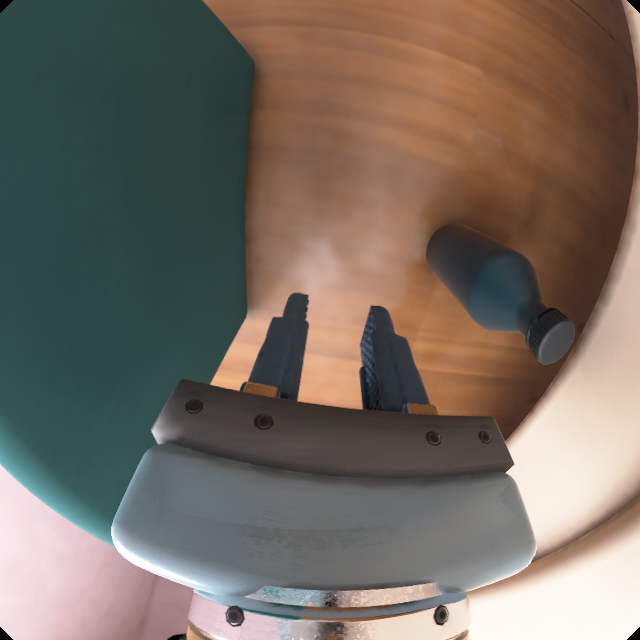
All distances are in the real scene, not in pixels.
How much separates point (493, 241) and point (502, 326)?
72 mm

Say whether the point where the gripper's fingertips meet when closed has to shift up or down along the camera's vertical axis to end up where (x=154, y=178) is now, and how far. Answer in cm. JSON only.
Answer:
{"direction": "up", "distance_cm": 6.8}

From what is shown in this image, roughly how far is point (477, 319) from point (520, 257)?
5.8 cm

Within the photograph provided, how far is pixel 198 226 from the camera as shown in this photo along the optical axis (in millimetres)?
156

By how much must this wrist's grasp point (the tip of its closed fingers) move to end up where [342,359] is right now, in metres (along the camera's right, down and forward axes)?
(0.021, 0.052, 0.196)

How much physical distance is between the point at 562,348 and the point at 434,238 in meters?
0.171

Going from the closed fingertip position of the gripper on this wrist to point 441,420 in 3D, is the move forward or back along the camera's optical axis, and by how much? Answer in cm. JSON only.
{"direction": "back", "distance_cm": 8.7}

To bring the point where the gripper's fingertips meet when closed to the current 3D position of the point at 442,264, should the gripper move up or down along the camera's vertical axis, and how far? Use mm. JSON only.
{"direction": "up", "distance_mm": 51}

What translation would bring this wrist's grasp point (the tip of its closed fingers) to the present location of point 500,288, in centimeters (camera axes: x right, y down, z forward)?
(11.2, -2.1, -0.3)

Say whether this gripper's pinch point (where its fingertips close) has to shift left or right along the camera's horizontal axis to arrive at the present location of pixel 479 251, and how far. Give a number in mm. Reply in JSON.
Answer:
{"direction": "right", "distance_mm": 112}

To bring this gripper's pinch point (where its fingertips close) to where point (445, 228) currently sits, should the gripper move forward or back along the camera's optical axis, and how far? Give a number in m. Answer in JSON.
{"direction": "forward", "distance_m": 0.088}

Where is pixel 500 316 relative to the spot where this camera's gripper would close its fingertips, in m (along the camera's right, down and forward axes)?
(0.114, -0.003, 0.000)

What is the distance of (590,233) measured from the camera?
8.90 inches

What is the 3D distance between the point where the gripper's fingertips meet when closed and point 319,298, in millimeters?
156

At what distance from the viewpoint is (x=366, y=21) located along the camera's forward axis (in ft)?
0.470

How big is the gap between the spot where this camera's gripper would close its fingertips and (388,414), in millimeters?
91

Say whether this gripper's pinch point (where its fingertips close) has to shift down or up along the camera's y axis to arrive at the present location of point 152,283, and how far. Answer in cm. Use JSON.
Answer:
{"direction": "up", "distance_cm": 1.9}

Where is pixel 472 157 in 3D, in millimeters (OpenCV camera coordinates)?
(160, -171, 212)

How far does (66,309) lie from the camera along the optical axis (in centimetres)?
6.2

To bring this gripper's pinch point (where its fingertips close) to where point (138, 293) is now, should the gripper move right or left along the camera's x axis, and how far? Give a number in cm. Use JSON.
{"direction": "left", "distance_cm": 9.4}
